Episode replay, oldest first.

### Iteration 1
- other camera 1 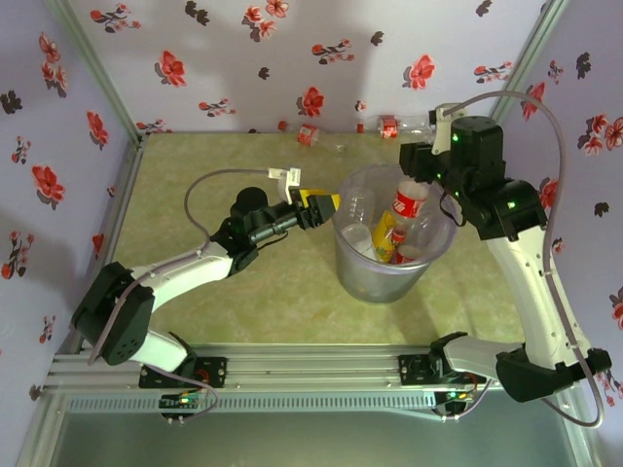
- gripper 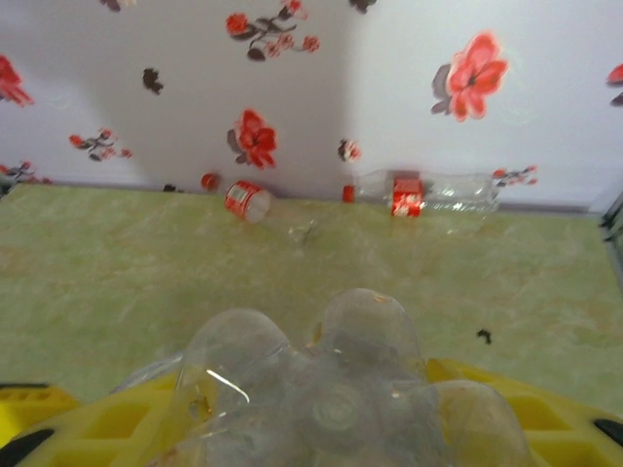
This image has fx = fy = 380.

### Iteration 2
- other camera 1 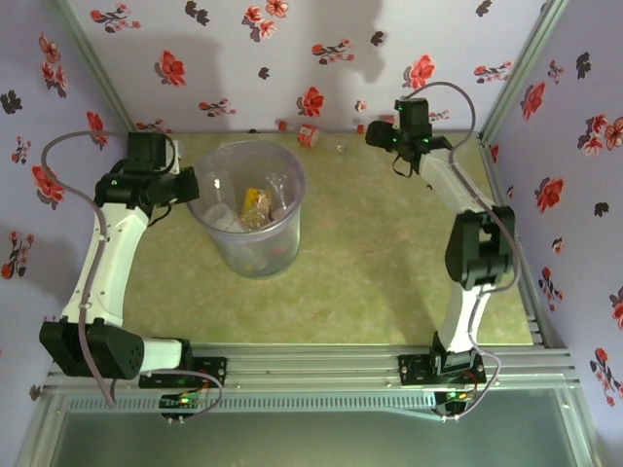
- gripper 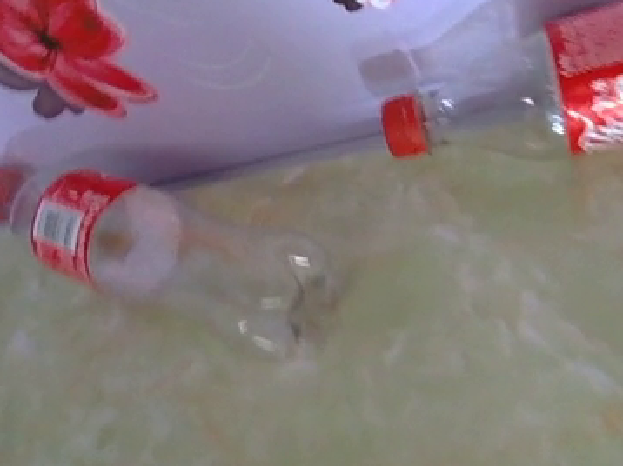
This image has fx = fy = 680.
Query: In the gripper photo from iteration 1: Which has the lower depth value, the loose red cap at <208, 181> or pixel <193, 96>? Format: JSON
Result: {"result": "pixel <193, 96>"}
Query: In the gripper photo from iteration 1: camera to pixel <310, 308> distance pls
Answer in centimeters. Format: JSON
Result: {"result_cm": 55.1}
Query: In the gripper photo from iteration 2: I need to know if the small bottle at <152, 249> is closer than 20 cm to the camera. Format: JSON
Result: {"result": false}
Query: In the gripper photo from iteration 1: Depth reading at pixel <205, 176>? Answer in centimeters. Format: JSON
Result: {"result_cm": 69.0}
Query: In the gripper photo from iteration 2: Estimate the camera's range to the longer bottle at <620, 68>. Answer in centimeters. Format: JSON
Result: {"result_cm": 26.8}
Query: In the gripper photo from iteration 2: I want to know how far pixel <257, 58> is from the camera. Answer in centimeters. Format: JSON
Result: {"result_cm": 34.6}
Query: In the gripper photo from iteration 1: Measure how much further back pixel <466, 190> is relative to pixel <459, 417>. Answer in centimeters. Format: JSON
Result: {"result_cm": 54.0}
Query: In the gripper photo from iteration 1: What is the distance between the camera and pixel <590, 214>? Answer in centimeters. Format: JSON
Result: {"result_cm": 61.6}
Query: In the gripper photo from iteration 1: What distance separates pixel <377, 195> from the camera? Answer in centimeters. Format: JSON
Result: {"result_cm": 65.0}
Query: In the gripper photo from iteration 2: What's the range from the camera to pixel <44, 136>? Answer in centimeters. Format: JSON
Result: {"result_cm": 40.8}
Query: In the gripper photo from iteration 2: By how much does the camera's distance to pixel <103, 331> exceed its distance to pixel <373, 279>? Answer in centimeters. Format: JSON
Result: {"result_cm": 5.4}
